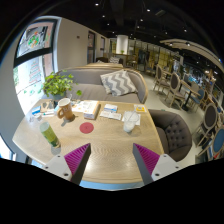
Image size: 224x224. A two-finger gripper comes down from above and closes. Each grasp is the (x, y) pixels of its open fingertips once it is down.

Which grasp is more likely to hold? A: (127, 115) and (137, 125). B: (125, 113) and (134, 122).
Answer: A

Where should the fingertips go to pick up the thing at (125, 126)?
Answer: [[124, 118], [138, 122]]

